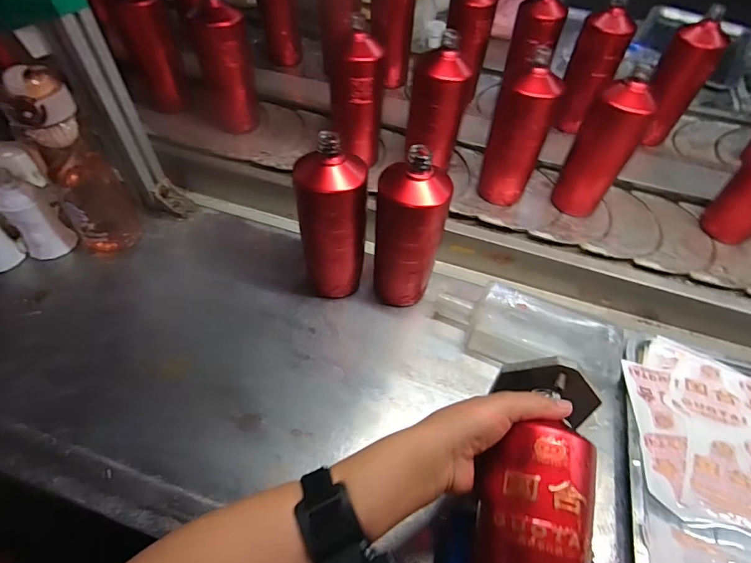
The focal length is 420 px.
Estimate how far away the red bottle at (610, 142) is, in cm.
61.6
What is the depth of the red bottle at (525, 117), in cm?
60.9
